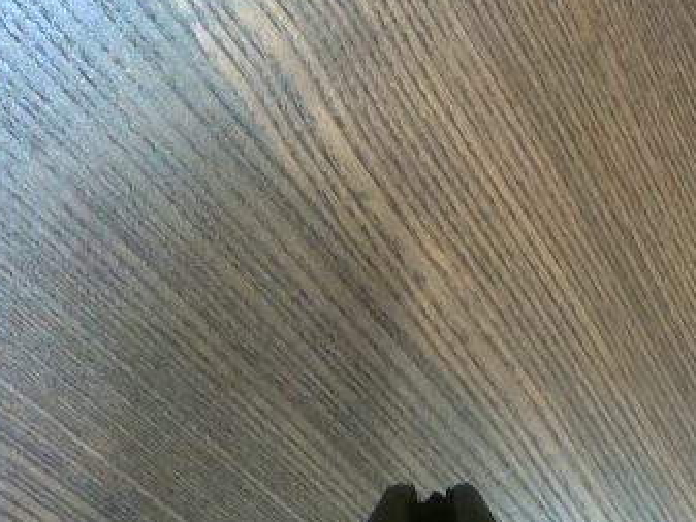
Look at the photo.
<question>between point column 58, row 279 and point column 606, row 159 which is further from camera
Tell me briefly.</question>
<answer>Point column 606, row 159, I'd say.</answer>
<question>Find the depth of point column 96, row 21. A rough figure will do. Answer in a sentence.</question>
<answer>It's about 13 centimeters away.</answer>
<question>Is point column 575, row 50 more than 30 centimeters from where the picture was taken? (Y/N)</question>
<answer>N</answer>
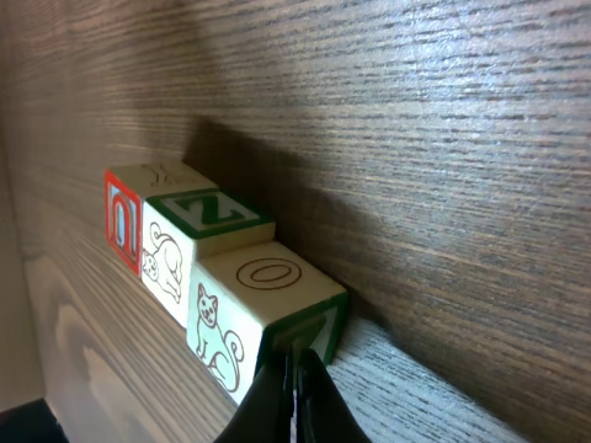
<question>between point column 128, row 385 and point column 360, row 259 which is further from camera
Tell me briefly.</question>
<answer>Point column 128, row 385, I'd say.</answer>
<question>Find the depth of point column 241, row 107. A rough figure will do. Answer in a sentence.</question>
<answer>It's about 13 centimeters away.</answer>
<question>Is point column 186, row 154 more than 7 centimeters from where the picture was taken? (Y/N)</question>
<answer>Y</answer>
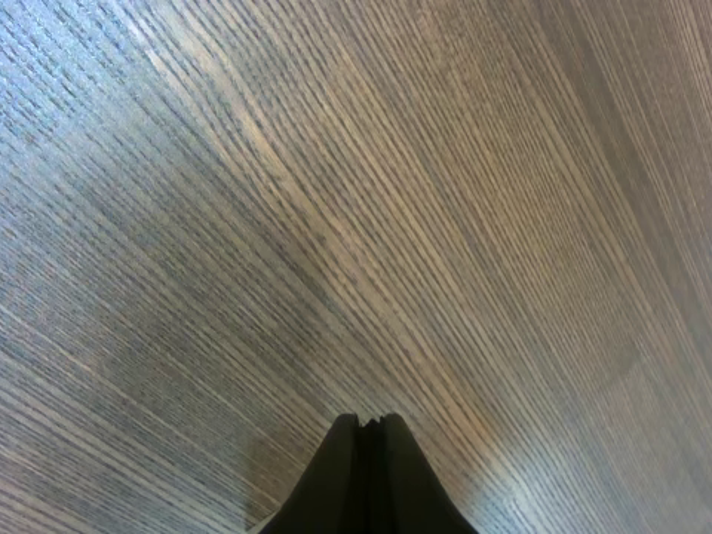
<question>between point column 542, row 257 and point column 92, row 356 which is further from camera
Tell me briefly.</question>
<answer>Point column 542, row 257, I'd say.</answer>
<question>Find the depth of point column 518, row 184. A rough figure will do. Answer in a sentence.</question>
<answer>It's about 18 centimeters away.</answer>
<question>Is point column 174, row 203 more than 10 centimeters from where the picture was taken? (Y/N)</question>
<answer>Y</answer>
